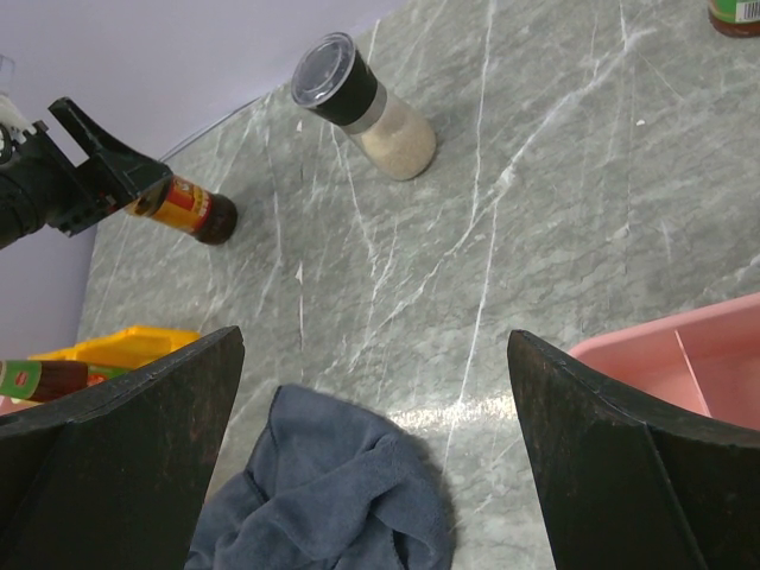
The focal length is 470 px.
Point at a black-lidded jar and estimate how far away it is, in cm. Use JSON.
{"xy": [336, 86], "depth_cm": 33.6}
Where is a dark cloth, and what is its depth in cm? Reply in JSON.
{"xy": [336, 492], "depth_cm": 35.4}
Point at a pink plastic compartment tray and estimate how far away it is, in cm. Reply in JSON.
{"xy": [710, 341], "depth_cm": 23.5}
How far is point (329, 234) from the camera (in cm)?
48.3
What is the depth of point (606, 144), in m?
0.343
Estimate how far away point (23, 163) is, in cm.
37.9
